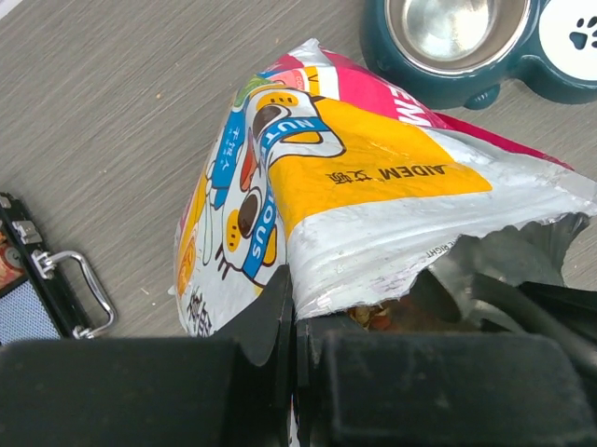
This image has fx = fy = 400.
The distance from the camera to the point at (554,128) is 39.0 centimetres.
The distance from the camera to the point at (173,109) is 44.7 centimetres.
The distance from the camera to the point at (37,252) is 43.8 centimetres.
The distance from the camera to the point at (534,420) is 3.0 centimetres.
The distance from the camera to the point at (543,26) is 36.5 centimetres.
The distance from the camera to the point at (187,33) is 44.4 centimetres.
